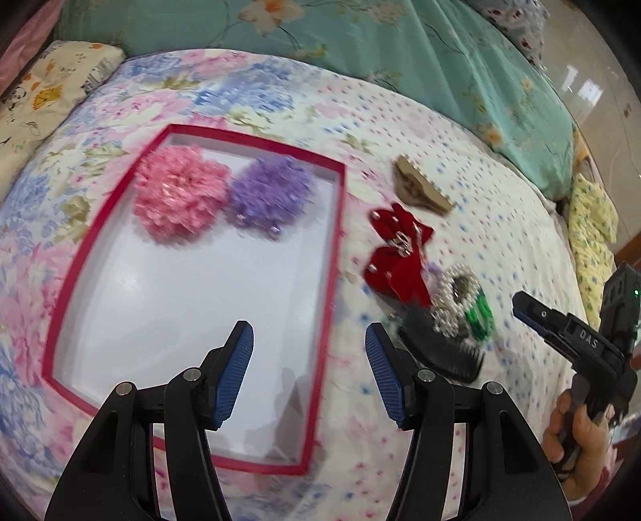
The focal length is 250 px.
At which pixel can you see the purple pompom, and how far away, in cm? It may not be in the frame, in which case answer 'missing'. (271,194), 21.1 centimeters
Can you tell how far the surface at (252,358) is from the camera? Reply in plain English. It's about 17.3 centimeters away.
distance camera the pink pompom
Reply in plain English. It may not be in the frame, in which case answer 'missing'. The depth is 18.4 centimeters.
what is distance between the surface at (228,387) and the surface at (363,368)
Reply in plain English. About 14.8 centimeters, straight-line.
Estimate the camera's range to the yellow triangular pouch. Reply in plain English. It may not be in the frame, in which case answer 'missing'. missing
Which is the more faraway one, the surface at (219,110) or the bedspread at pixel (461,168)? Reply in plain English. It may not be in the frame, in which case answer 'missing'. That's the bedspread at pixel (461,168).
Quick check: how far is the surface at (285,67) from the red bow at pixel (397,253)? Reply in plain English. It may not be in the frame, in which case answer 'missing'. Roughly 35.8 centimeters in a straight line.
